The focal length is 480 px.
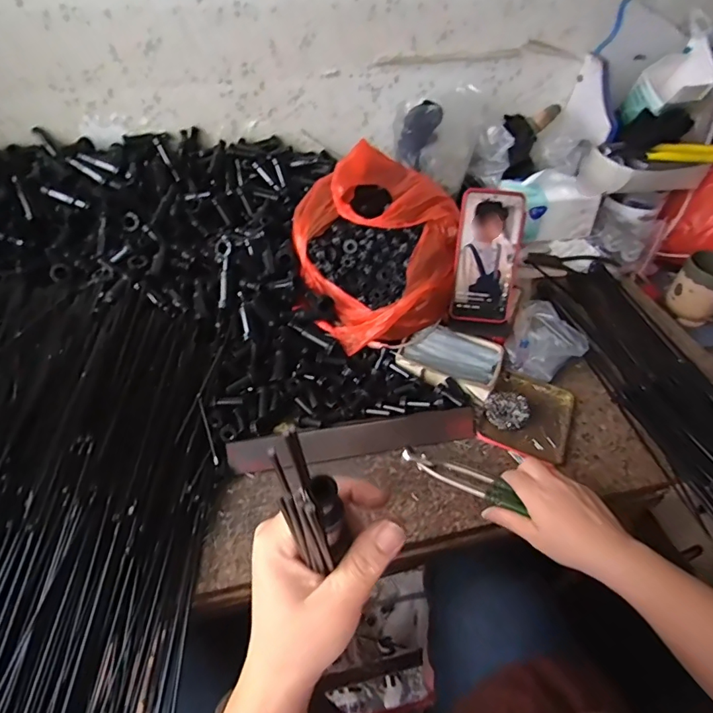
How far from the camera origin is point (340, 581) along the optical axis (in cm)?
23.5

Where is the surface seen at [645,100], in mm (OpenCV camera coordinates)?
(515, -456, 849)

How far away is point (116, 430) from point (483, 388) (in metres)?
0.42

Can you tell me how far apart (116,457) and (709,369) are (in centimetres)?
77.1

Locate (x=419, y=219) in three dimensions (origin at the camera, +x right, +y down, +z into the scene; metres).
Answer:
(0.082, -0.179, 0.622)

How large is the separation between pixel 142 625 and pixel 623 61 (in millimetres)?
1123

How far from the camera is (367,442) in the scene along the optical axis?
1.848 ft

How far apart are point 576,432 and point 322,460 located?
0.32 meters

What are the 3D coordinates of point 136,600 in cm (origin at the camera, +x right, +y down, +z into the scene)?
(-19.8, 22.0, 43.0)

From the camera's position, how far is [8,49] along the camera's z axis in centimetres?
64.4

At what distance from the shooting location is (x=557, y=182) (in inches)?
30.17

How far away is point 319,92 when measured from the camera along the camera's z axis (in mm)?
785

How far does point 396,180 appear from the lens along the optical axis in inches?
26.89

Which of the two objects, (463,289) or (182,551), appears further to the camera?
(463,289)

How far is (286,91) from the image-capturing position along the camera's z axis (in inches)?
30.40

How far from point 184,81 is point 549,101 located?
0.65 metres

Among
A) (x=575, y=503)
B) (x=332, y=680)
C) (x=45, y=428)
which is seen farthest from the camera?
(x=332, y=680)

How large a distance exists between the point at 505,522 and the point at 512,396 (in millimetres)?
189

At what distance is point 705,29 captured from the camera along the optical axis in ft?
2.68

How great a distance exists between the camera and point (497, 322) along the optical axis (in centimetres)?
64.2

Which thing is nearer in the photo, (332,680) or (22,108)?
(22,108)

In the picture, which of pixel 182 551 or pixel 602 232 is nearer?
pixel 182 551

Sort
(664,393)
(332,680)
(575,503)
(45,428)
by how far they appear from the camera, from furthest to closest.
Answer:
(332,680) → (664,393) → (45,428) → (575,503)
